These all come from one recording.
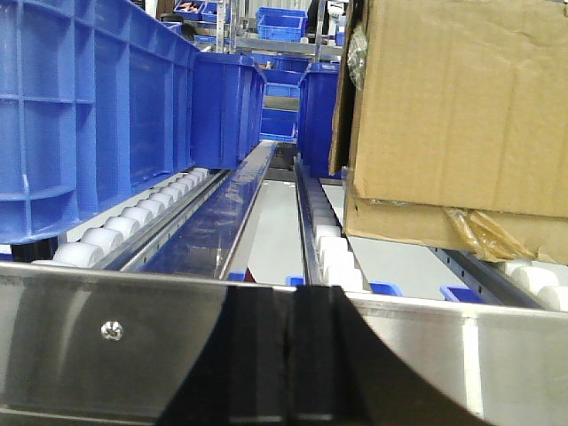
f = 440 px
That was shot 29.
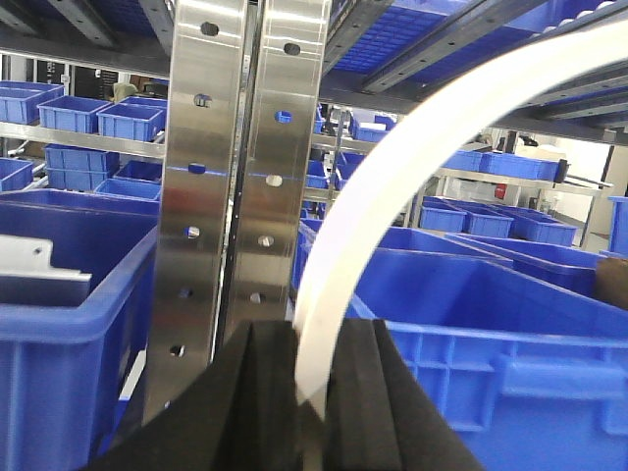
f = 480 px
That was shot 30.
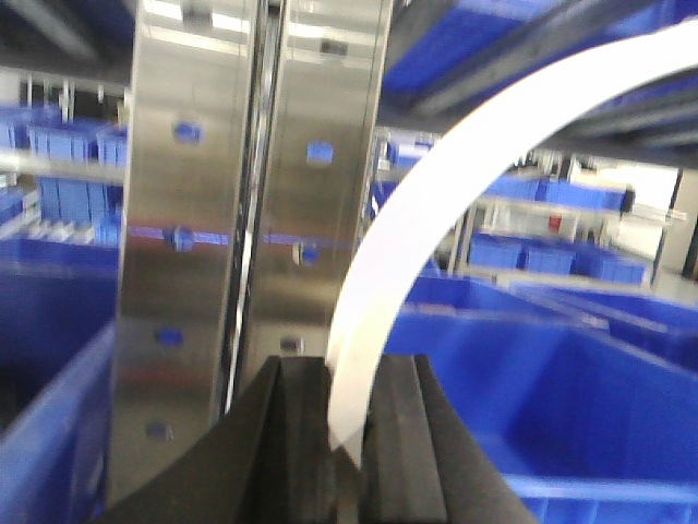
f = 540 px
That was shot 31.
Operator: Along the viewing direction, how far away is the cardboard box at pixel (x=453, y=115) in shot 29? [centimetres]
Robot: Roughly 32.9 cm.
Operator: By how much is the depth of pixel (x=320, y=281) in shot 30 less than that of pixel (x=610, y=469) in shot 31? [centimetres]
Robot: 49.8 cm.
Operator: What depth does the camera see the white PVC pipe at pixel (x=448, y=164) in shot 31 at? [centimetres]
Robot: Roughly 9.7 cm.
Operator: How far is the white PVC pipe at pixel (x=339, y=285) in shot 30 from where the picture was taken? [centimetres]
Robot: Roughly 9.5 cm.
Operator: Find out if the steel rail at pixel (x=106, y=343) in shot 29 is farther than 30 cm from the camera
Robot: No.
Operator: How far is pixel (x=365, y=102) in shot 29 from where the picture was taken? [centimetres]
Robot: Roughly 33.4 cm.
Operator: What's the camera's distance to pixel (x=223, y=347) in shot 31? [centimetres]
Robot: Roughly 24.7 cm.
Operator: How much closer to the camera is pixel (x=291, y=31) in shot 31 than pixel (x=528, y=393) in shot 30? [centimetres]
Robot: 12.9 cm.
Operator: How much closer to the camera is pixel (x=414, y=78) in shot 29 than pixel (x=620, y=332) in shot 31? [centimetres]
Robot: 54.3 cm.
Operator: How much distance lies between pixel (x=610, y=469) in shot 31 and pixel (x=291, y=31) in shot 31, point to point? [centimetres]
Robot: Roughly 59.3 cm.
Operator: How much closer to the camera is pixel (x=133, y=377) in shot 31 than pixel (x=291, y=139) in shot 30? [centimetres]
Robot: 10.6 cm.
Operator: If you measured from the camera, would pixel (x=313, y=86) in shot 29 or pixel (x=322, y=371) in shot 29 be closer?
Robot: Pixel (x=322, y=371) in shot 29.
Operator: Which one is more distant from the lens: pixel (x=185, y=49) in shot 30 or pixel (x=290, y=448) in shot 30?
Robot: Pixel (x=185, y=49) in shot 30.
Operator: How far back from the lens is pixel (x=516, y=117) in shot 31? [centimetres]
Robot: Roughly 9.7 cm.
